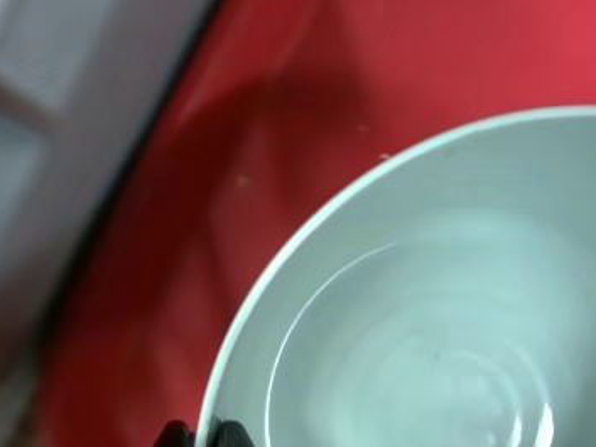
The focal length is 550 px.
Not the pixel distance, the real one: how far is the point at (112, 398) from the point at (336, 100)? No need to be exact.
about 9 centimeters
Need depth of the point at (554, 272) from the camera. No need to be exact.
about 14 centimeters
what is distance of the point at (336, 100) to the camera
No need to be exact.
about 14 centimeters
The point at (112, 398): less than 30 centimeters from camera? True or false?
true
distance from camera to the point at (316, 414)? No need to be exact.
about 13 centimeters
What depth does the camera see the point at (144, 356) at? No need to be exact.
about 13 centimeters
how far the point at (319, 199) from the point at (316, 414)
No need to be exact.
about 5 centimeters
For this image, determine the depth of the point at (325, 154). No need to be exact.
about 14 centimeters
